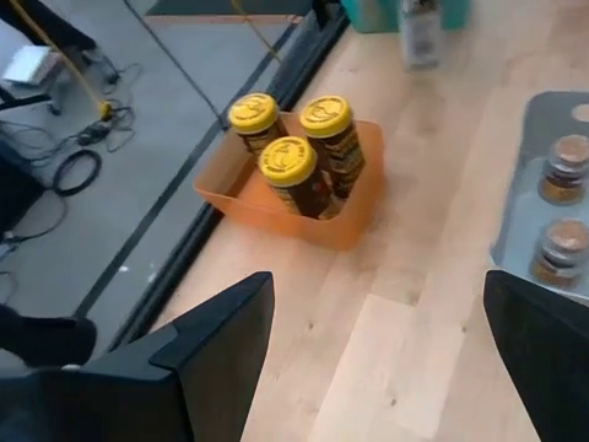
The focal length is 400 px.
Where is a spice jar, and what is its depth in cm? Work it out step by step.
Position in the image: (568, 171)
Edge pixels: (555, 203), (581, 135)
Size in the image = sqrt((581 - 555)^2 + (203 - 135)^2) = 73 px
Actual size: about 6.4 cm
Distance from the camera = focal length * actual size / size in the image = 400 * 6.4 / 73 = 35.1 cm
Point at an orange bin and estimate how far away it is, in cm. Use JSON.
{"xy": [230, 183], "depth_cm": 47.7}
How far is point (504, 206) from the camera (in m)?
0.332
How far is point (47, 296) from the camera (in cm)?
166.5
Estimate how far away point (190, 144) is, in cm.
196.7
